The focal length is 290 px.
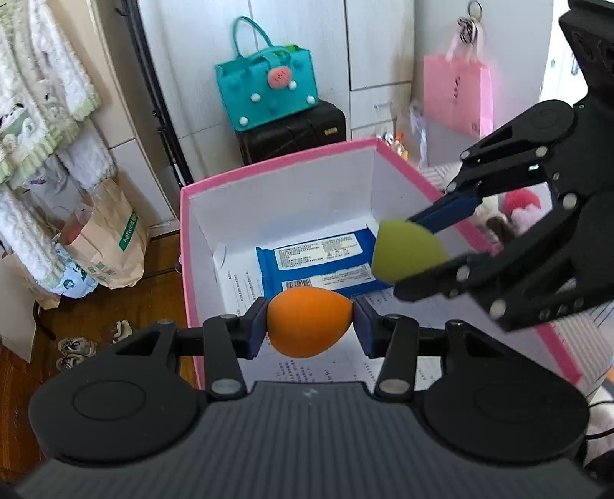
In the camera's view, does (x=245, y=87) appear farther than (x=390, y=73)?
No

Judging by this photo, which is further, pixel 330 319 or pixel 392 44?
pixel 392 44

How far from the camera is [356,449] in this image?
40 millimetres

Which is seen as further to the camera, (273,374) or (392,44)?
(392,44)

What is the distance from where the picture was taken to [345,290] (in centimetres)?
25.9

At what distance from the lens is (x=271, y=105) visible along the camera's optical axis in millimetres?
756

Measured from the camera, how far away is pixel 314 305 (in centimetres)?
13.2

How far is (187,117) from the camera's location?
0.823 m

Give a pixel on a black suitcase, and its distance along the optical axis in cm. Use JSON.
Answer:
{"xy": [295, 131], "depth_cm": 80.0}

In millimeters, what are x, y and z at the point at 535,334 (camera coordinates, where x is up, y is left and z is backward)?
(-56, -144, -132)

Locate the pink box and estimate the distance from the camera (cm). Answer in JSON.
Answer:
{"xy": [276, 177], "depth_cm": 25.7}

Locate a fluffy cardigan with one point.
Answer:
[42, 88]

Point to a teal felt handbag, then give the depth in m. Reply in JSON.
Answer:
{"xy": [268, 88], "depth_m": 0.712}

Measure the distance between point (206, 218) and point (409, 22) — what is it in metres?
1.171

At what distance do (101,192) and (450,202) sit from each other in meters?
1.020

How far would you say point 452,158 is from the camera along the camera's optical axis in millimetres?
1026

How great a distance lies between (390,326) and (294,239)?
8.50 inches

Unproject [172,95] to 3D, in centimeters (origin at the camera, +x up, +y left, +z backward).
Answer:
(48.7, 43.4, -74.8)

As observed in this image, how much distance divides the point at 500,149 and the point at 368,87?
107.1cm

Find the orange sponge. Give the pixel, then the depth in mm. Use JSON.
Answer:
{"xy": [309, 322], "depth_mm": 129}

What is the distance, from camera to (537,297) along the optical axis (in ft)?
0.252

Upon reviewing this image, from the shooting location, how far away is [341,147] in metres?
0.258
